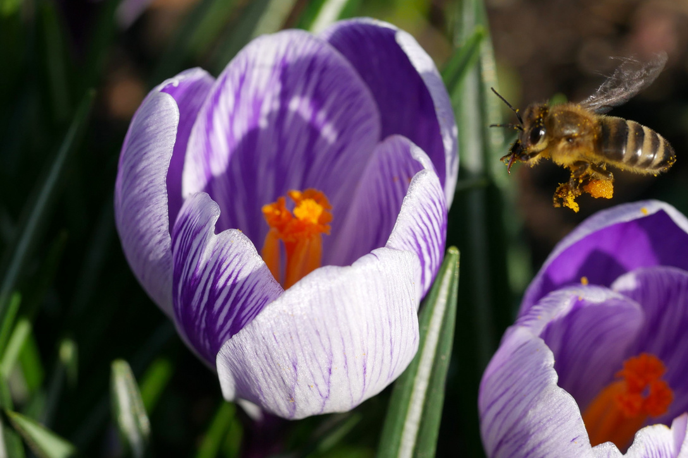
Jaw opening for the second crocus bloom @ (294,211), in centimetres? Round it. 3 centimetres
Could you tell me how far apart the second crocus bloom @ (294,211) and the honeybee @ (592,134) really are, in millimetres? 25 millimetres
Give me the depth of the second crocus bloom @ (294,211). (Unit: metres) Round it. 0.10 metres
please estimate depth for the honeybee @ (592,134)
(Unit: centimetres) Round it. 9 centimetres
